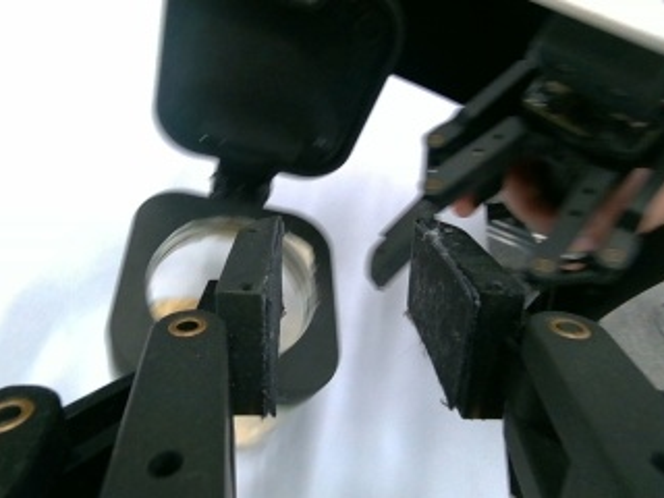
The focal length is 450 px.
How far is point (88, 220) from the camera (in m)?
0.24
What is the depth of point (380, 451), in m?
0.23
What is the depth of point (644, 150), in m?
0.16
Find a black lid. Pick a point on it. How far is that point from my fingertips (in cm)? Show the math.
Where the fingertips would meet: at (343, 257), depth ~ 11.2 cm
Black lid: at (277, 65), depth ~ 14.7 cm
Ahead = object depth - fingertip depth = 14.7 - 11.2 = 3.5 cm
Right of the fingertips ~ -1.8 cm
Down from the fingertips ~ -6.2 cm
Distance = sqrt(ahead**2 + right**2 + down**2) = sqrt(3.5**2 + (-1.8)**2 + (-6.2)**2) = 7.3 cm
